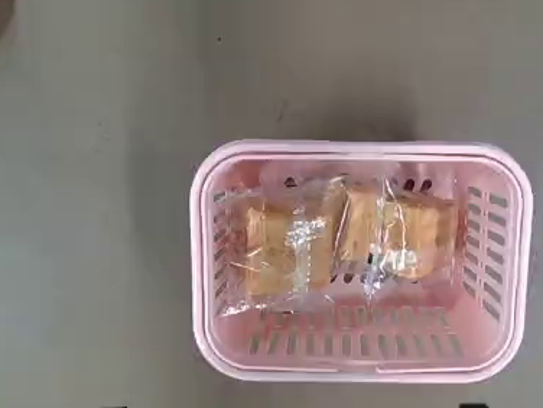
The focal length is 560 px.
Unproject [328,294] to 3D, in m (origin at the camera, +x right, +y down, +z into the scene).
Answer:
(0.054, 0.085, 0.522)

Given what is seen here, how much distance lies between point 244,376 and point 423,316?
0.183 metres

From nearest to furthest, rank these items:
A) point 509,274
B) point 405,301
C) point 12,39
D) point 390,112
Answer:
point 509,274
point 405,301
point 390,112
point 12,39

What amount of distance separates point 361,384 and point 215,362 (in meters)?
0.257

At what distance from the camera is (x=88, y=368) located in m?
0.651

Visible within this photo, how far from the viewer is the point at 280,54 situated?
0.577 meters

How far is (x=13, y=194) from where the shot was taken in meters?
0.633

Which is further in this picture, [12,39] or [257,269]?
[12,39]

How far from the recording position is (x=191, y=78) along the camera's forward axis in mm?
592

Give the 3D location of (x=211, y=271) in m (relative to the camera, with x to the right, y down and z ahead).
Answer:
(-0.043, 0.050, 0.418)

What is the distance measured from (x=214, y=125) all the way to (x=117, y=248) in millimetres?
171

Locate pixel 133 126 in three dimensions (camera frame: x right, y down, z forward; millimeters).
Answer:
(-143, -81, 606)

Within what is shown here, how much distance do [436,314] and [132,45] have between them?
1.336 feet

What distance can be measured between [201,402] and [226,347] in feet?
0.813

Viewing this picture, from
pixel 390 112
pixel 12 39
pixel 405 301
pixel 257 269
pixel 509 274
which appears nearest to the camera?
pixel 509 274

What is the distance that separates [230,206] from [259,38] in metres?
0.197

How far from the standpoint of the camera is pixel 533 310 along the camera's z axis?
0.582 m

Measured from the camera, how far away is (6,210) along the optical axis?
2.087 feet

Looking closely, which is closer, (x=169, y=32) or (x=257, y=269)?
(x=257, y=269)

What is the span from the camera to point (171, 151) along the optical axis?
0.605m

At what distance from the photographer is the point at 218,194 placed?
455 millimetres

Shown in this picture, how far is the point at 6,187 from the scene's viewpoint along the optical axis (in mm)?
632

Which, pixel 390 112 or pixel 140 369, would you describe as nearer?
pixel 390 112
